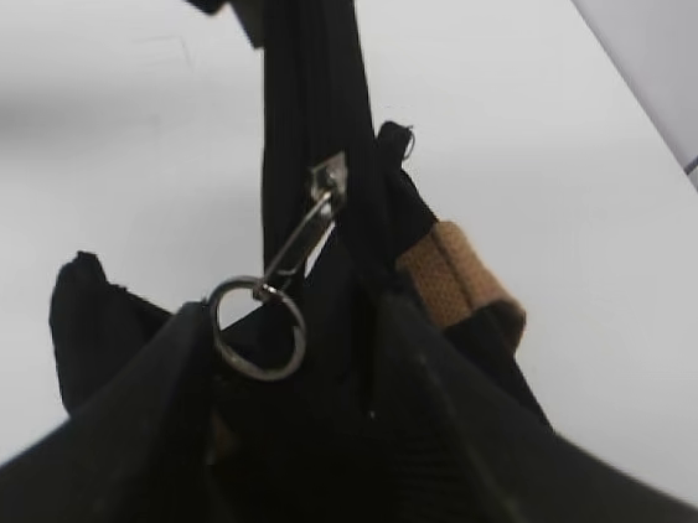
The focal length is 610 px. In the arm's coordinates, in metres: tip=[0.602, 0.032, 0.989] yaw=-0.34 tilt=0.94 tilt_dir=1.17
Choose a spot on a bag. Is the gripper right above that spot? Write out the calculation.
Bag: at (413, 454)
Where the gripper would land: (298, 351)
Error right in the image ~ 0.015 m
Error up in the image ~ -0.022 m
Image right, in the arm's axes = (cos(yaw), sin(yaw)) = (cos(-0.34), sin(-0.34)) = (0.943, -0.333)
Image up, in the arm's axes = (-sin(yaw), cos(yaw)) = (0.333, 0.943)
Move = error right * image right + error up * image up = 0.015 * (0.943, -0.333) + (-0.022) * (0.333, 0.943) = (0.007, -0.026) m
Goal = tip + move = (0.602, 0.032) + (0.007, -0.026) = (0.609, 0.006) m
Length of the move = sqrt(0.007**2 + (-0.026)**2) = 0.027 m
Lined up (within 0.02 m)? 0.027 >= 0.02, so no
